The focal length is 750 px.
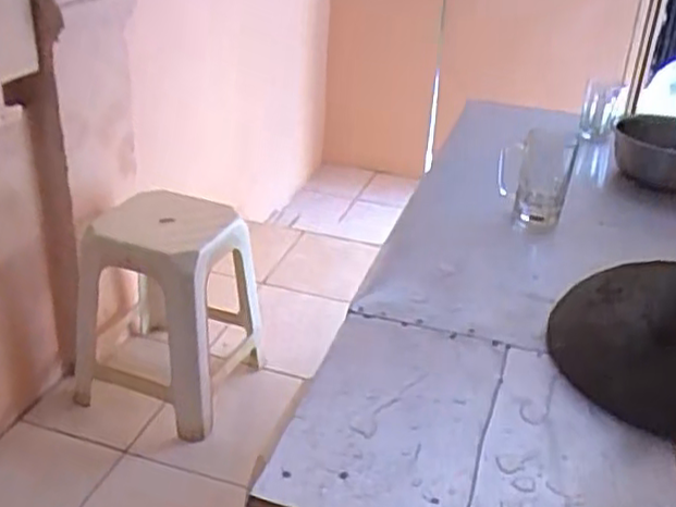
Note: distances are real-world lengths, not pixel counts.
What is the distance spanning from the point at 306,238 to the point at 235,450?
4.034 ft

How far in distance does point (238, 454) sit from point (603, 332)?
1.09 m

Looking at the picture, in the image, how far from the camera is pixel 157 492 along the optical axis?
5.473 feet

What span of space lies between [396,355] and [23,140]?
1.08 meters

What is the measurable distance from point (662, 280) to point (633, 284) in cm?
3.1

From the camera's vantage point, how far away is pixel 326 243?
2788 millimetres

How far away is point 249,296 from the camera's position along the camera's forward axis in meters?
1.89

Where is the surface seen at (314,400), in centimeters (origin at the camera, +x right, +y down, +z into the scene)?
(-2.3, 14.1, 71.8)

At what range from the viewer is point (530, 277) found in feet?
3.19

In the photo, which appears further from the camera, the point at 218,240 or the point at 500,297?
the point at 218,240

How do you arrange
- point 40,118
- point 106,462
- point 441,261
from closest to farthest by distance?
point 441,261, point 40,118, point 106,462

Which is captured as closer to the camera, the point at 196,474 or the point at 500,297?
the point at 500,297

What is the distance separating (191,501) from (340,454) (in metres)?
1.11

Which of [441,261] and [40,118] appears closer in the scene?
[441,261]

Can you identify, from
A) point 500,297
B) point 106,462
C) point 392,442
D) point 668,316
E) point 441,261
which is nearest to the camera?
point 392,442

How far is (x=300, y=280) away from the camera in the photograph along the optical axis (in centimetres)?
233.8

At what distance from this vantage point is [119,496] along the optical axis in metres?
1.67

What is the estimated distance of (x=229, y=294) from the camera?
1910 mm

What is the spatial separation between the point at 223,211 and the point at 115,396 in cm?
51.0

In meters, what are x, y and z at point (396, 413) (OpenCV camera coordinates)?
(0.056, 0.153, 0.713)

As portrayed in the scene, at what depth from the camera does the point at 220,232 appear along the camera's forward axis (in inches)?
69.15

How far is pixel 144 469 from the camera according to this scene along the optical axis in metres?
1.71

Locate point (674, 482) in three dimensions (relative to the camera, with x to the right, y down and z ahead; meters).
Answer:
(0.286, 0.195, 0.638)
